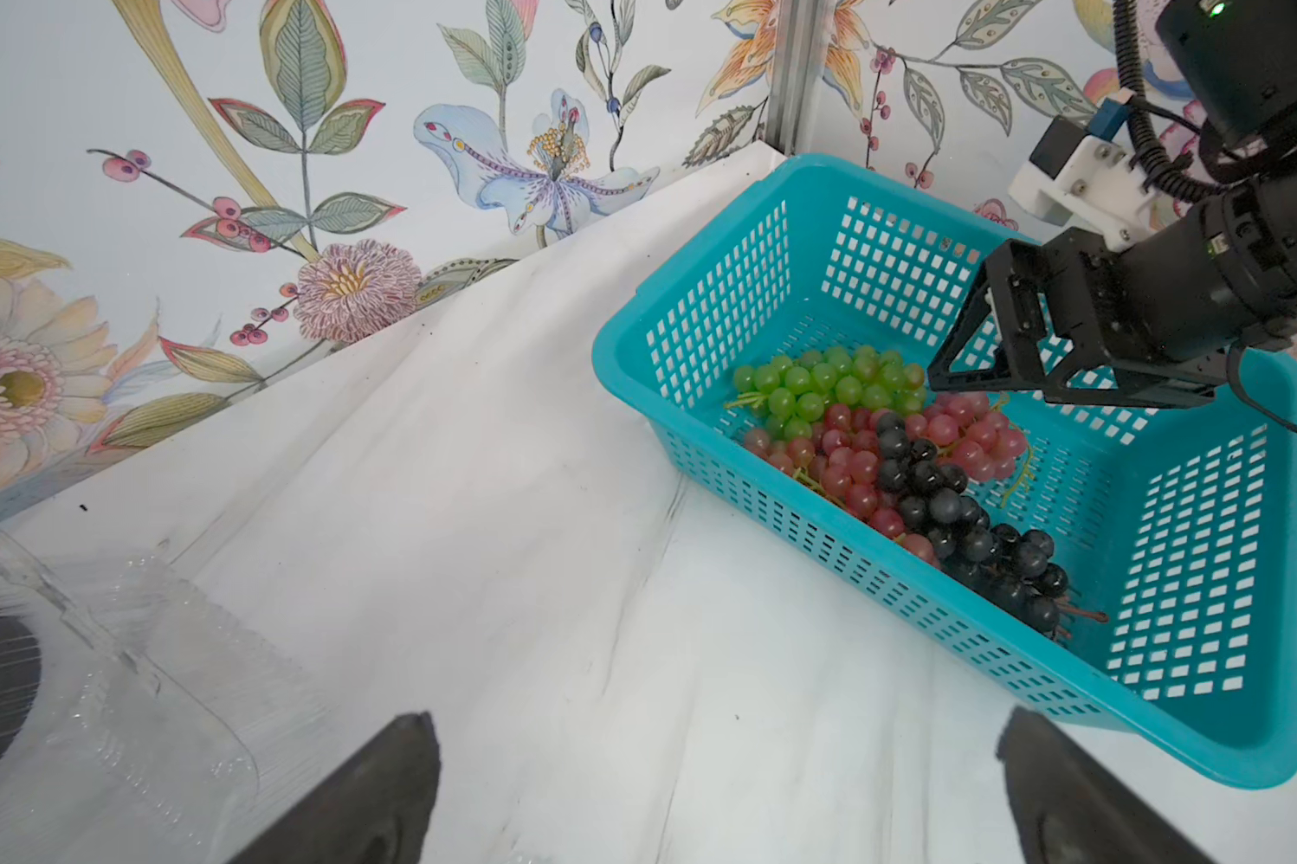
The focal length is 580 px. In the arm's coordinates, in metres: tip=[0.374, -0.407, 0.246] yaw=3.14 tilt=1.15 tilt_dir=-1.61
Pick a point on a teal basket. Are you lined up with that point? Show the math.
Teal basket: at (1177, 502)
Where the gripper would land, going straight down: (690, 861)
Offset right in the image ≈ 0.283 m
Offset up in the image ≈ 0.159 m
Image right, in the arm's axes = (cos(yaw), sin(yaw)) = (cos(3.14), sin(3.14)) = (-1.000, 0.002)
Image up, in the arm's axes = (-sin(yaw), cos(yaw)) = (-0.002, -1.000)
Move = offset right · image right + offset up · image up = 0.283 · (-1.000, 0.002) + 0.159 · (-0.002, -1.000) = (-0.283, -0.158) m
New position = tip + move = (0.374, -0.407) + (-0.283, -0.158) = (0.091, -0.565) m
Distance to move = √((-0.283)² + (-0.158)²) = 0.324 m
Lined up (within 0.02 m)? 0.324 ≥ 0.02, so no
